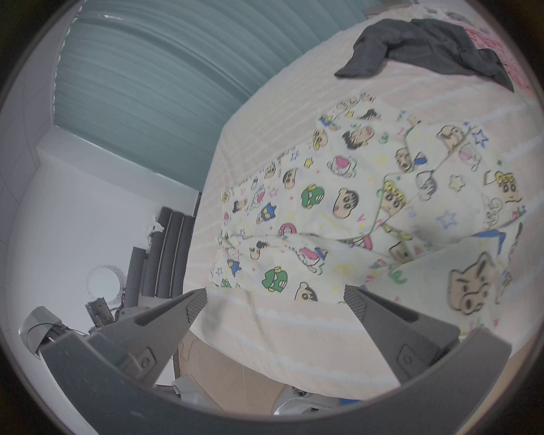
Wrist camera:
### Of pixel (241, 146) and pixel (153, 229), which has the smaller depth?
pixel (241, 146)

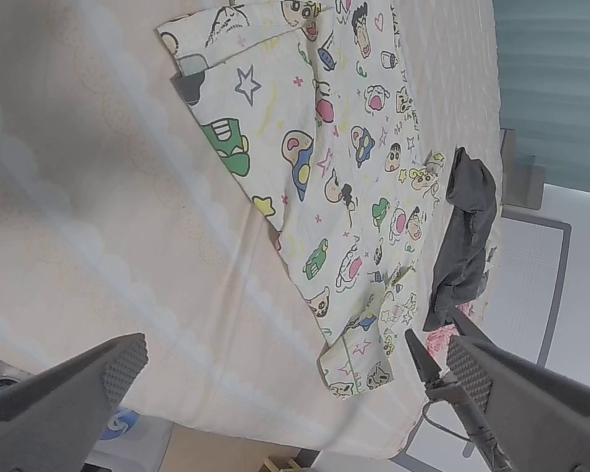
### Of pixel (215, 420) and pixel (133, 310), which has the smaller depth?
pixel (133, 310)

